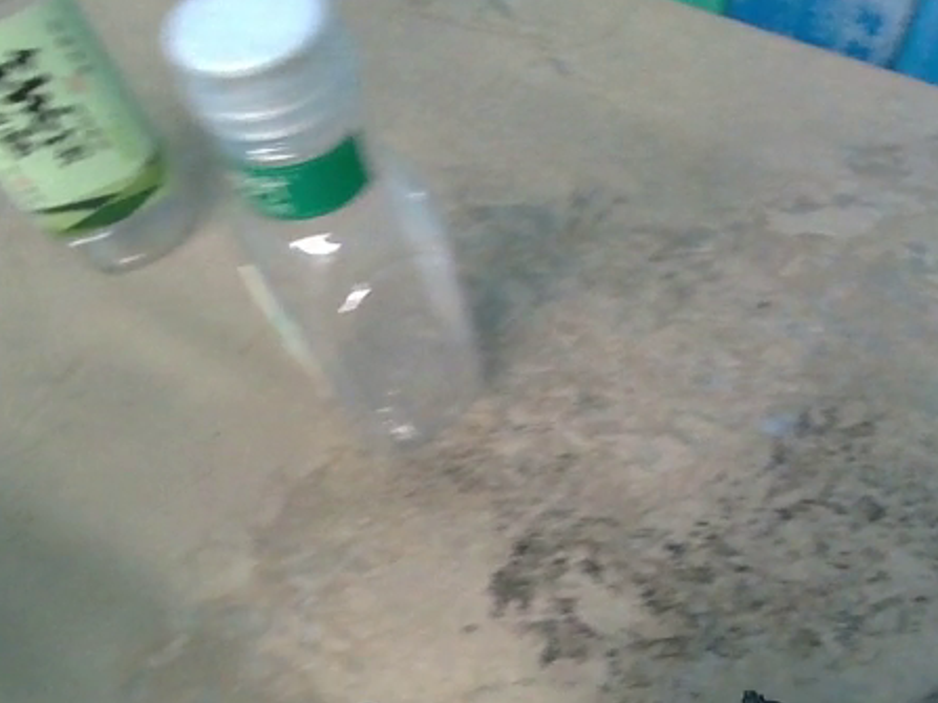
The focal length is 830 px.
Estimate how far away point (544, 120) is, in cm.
39.9
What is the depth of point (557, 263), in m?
0.358
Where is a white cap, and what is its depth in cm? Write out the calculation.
Location: (259, 51)
Endpoints: (169, 59), (353, 53)
Span in the image = √((353 - 169)² + (59 - 53)²) = 184 px
Physical span ≈ 4.2 cm
Distance from the camera = focal length · physical span / span in the image = 830 · 4.2 / 184 = 18.9 cm
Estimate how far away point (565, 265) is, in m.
0.358
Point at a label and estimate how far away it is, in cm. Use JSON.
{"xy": [26, 89], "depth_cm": 28.6}
